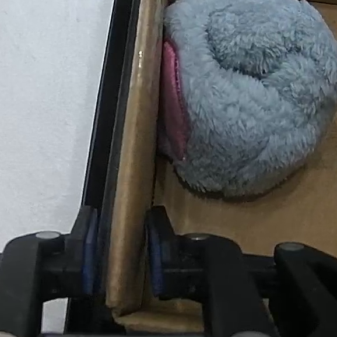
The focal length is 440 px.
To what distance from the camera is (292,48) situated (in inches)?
6.42

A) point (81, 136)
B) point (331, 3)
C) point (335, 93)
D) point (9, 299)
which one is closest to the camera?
point (9, 299)

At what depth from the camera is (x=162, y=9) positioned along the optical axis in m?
0.157

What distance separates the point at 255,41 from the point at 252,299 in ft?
0.366

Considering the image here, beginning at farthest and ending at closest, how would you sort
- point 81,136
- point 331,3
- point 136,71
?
1. point 331,3
2. point 81,136
3. point 136,71

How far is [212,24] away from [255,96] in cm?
3.3

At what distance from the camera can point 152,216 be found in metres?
0.127

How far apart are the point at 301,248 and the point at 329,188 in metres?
0.120

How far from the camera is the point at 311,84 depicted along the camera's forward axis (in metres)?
0.159

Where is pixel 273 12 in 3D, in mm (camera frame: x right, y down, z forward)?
(43, -60, 161)

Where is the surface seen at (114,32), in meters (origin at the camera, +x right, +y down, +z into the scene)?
(-0.029, -0.073, 0.224)

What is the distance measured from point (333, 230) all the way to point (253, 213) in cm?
4.2

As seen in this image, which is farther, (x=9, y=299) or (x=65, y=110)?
(x=65, y=110)

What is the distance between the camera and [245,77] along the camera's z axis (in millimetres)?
160

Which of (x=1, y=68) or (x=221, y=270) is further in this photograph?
(x=1, y=68)

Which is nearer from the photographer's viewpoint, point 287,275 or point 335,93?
point 287,275

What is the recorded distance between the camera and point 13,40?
0.245 m

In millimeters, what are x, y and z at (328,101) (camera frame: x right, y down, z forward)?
(65, -25, 165)

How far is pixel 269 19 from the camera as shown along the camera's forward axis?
0.525 ft

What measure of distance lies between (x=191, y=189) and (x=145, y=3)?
0.096 m

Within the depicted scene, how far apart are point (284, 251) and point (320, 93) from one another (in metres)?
0.087

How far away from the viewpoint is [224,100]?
154 millimetres

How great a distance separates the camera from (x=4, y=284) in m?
0.077
